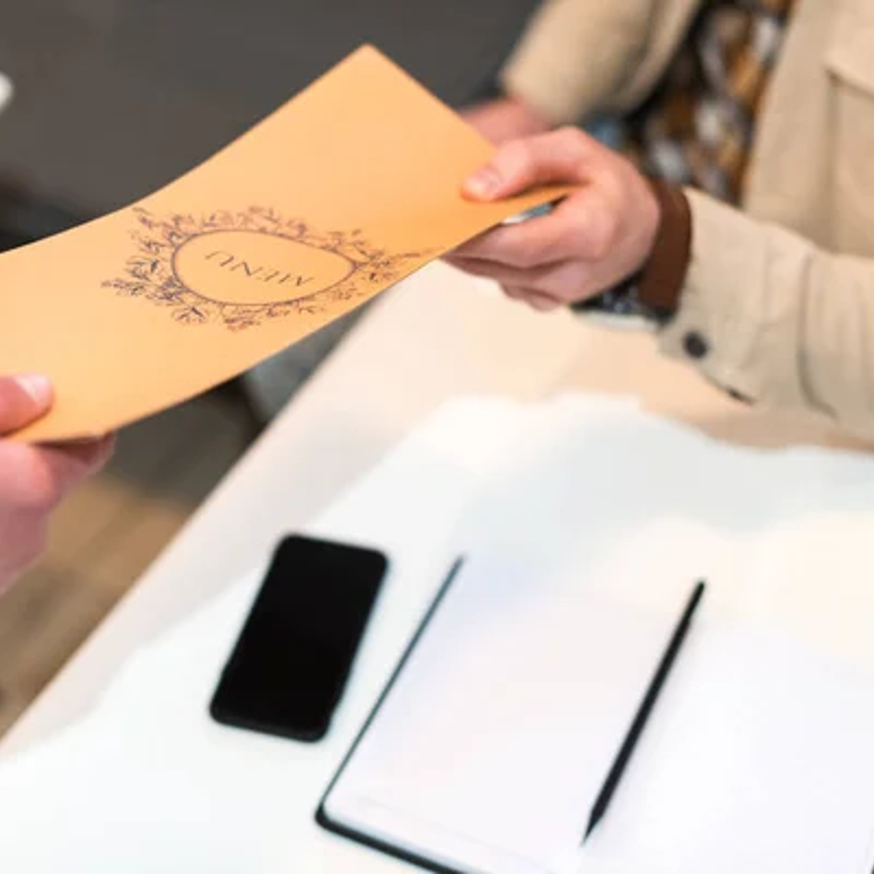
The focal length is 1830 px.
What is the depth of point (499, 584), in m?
0.923
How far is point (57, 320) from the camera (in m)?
0.782
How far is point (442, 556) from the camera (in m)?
0.946
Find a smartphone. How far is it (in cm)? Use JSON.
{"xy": [300, 639], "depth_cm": 90.4}
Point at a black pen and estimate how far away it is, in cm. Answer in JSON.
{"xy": [645, 709], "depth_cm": 86.3}
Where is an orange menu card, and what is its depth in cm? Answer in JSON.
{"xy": [206, 256], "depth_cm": 80.9}
